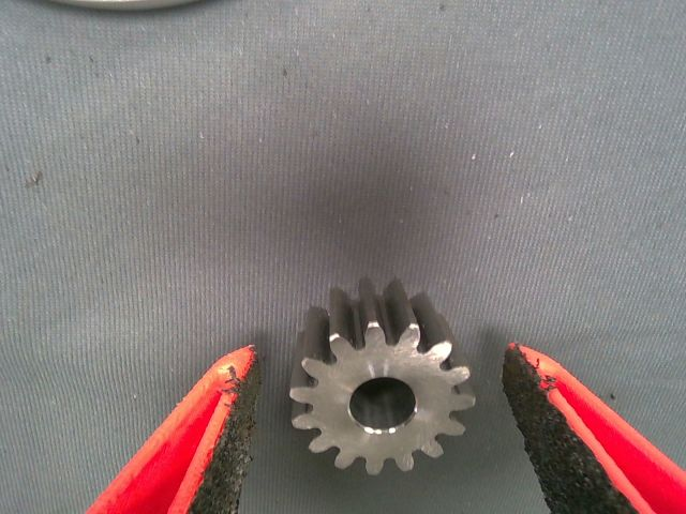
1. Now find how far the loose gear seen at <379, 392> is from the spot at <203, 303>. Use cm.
5.3 centimeters.
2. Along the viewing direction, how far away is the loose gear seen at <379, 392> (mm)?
109 millimeters.
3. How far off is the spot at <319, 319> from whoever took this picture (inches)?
4.3 inches.
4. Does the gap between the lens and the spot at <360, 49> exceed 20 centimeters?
No.
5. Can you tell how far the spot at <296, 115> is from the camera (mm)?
94 millimeters.
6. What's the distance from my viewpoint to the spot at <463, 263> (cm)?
11.0 centimeters.
